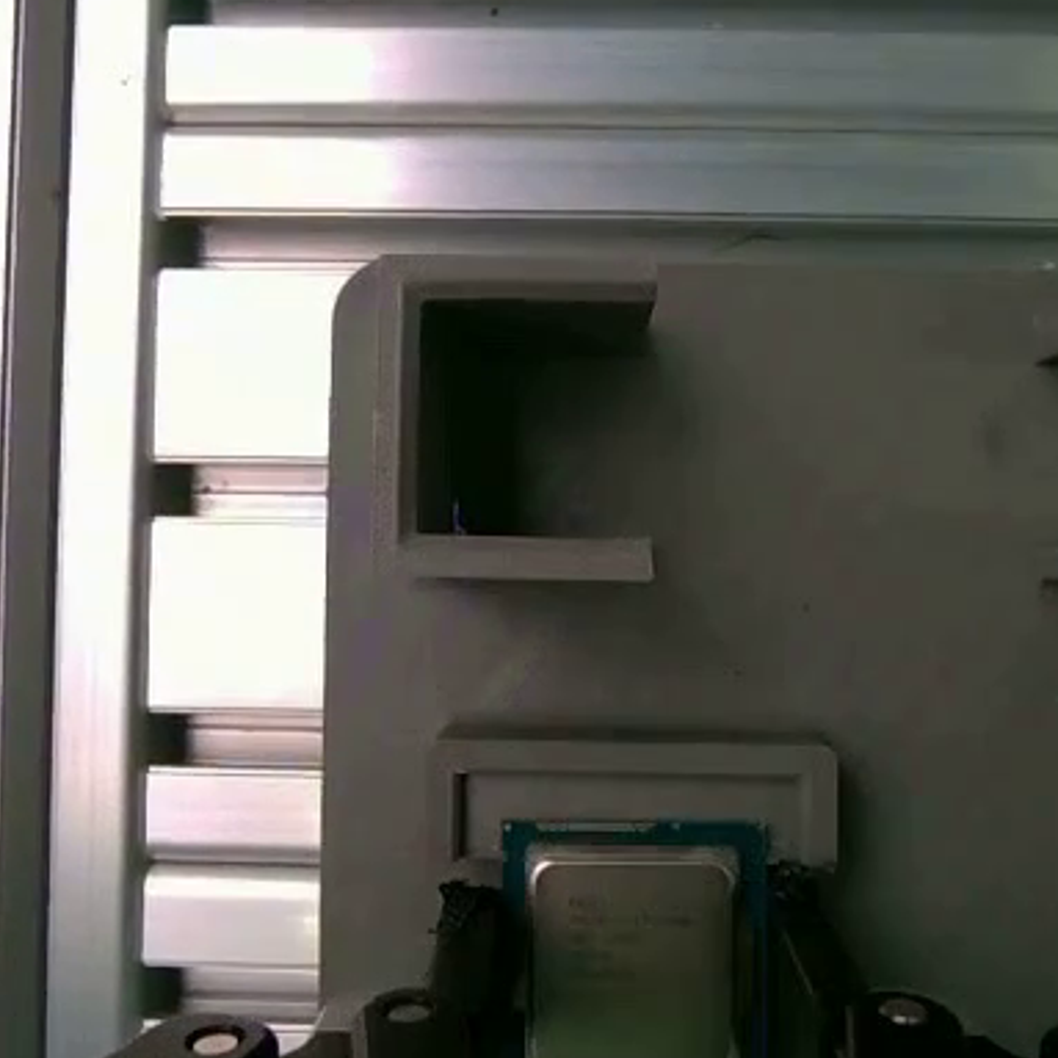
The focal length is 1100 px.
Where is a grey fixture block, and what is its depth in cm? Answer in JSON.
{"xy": [493, 777], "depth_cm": 15.6}
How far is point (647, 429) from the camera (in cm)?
16.7
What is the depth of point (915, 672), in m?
0.165
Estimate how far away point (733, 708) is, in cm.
16.5
